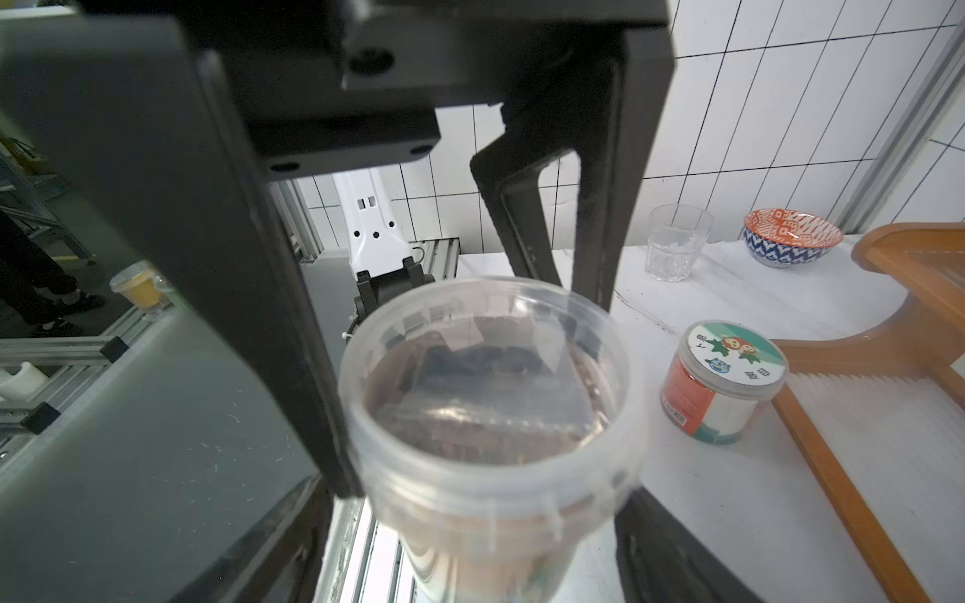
left or right of the jaws: the jar at (729, 367) Right.
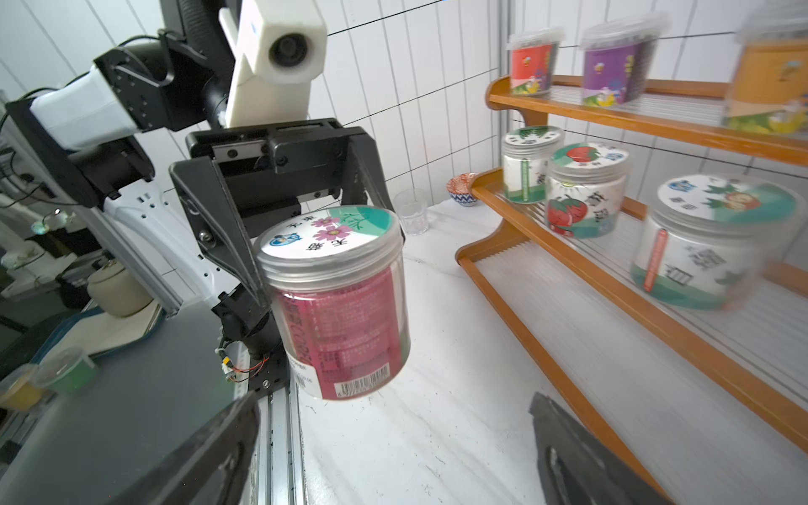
left or right of the jaws: the lid at (335, 246) Left.
